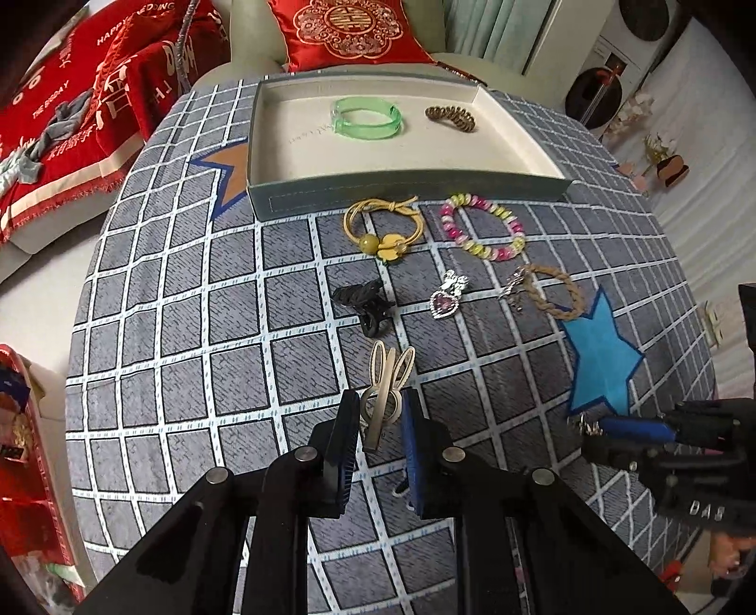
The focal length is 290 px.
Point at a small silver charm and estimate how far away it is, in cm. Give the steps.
Location: (444, 302)
Endpoints: (436, 319), (456, 275)
Apparent size = √((456 - 436)² + (319 - 275)²) = 48 px
Real size ≈ 3.1 cm
Depth = focal length · real size / apparent size = 290 · 3.1 / 48 = 18.7 cm
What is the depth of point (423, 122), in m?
0.262
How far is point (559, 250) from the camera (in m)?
0.221
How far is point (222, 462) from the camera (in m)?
0.130
